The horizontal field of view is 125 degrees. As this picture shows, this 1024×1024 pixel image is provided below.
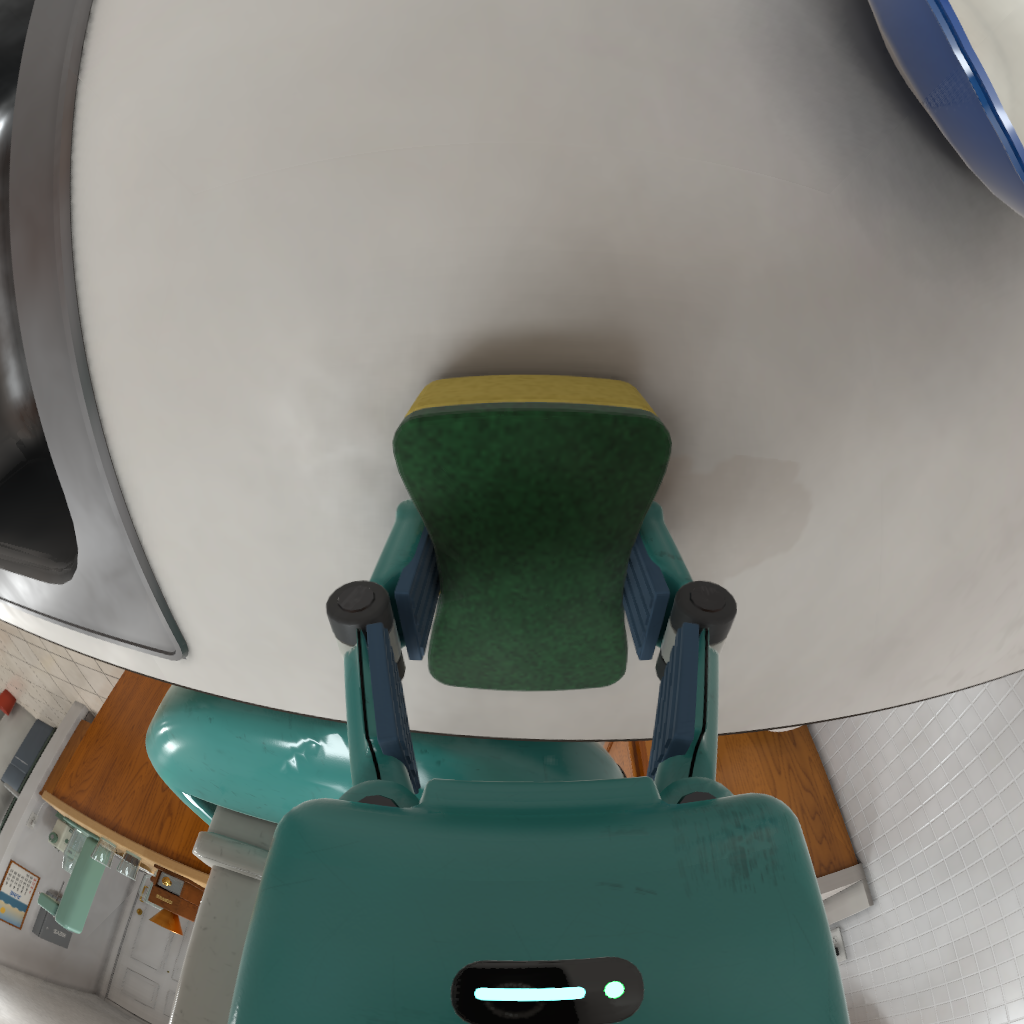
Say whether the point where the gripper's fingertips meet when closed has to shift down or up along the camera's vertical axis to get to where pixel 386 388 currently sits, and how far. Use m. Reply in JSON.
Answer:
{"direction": "up", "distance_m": 0.048}

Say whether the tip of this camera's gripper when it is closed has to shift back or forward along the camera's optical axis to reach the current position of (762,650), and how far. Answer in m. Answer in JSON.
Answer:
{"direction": "forward", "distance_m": 0.050}

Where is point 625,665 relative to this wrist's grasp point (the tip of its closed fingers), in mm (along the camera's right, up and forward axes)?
(31, -37, 8)

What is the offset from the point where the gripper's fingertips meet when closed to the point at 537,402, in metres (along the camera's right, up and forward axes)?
(0.000, 0.037, -0.032)

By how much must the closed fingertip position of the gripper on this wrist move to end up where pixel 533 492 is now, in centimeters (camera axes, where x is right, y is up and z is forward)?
(0.0, 1.7, -2.6)

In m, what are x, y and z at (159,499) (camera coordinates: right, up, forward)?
(-0.141, 0.005, 0.151)

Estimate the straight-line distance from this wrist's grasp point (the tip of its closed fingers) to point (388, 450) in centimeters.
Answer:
5.3

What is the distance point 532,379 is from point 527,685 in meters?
0.10

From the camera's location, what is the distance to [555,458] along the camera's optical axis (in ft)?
0.34

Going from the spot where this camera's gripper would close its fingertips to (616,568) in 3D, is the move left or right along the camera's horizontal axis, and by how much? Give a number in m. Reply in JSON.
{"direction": "right", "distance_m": 0.023}

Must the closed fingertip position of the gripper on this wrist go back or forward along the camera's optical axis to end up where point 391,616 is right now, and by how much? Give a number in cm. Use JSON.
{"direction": "back", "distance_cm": 3.3}

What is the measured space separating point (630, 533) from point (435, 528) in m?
0.05

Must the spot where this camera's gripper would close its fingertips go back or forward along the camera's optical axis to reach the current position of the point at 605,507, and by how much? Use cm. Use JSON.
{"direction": "back", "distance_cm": 2.4}

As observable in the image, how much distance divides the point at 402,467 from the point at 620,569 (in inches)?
2.47

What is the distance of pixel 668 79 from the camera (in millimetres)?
80

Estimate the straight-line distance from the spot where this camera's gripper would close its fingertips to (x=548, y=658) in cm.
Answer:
3.4

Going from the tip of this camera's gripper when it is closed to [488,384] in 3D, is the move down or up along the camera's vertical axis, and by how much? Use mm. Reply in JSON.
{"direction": "up", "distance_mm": 45}

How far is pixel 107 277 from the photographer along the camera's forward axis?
105mm

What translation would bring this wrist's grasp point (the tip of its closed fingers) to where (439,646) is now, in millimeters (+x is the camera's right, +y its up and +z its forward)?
(-28, -29, 4)

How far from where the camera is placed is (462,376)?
0.418 feet
